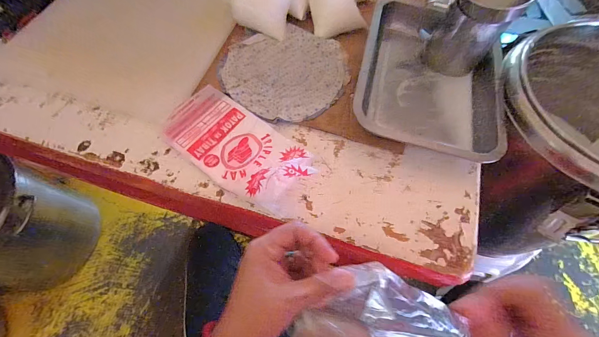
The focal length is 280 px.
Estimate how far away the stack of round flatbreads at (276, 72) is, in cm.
41.6
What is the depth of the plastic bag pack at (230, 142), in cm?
34.8
